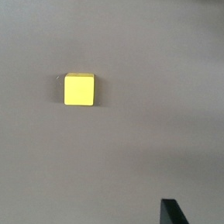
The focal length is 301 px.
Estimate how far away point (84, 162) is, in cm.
59.4
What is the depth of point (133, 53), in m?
0.55
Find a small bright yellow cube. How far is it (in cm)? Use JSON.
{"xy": [79, 88], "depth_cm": 51.1}
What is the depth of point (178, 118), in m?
0.57
